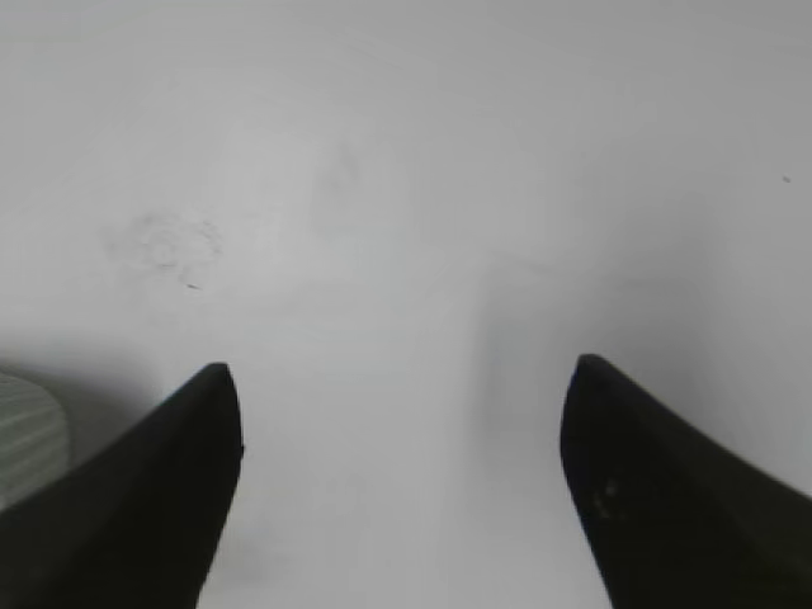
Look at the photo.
Say how far the tool tip is from the basket near 26,433. Use cm. Leave out the unit. -> 29.8
